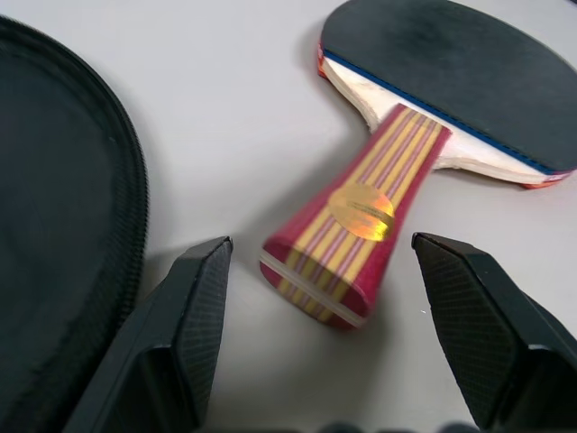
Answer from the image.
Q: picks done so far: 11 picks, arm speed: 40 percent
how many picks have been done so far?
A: 11 picks
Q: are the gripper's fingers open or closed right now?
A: open, not gripping anything
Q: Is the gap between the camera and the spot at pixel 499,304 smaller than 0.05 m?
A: No
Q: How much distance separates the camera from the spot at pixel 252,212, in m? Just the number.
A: 0.13
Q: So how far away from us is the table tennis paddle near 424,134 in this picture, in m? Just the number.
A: 0.14
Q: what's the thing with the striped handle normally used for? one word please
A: sport
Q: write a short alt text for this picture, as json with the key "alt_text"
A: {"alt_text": "a paddle with a red and yellow striped handle lying on a pale surface between two black gripper fingers, with a dark round-edged item at the left"}
